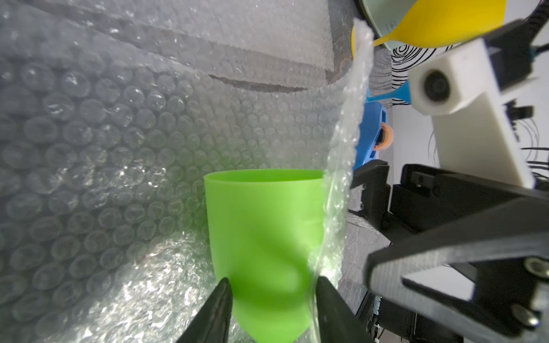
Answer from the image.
<question>what depth is the spot at pixel (363, 330) at
No need to be exact.</question>
<answer>Roughly 62mm</answer>
<question>Tell me how far into the scene the spot at pixel (173, 163) sits, measured from the camera. No need to be exact.</question>
<answer>Roughly 117mm</answer>
<question>Looking at this photo, what's the depth of the spot at pixel (62, 102)? No need to be exact.</question>
<answer>Roughly 82mm</answer>
<question>How far back from the lens is the spot at pixel (234, 80)? No need to be exact.</question>
<answer>Roughly 143mm</answer>
<question>Report the point-to-point distance between the spot at pixel (173, 163) and the spot at pixel (363, 330). No need to be exact.</question>
<answer>Roughly 118mm</answer>
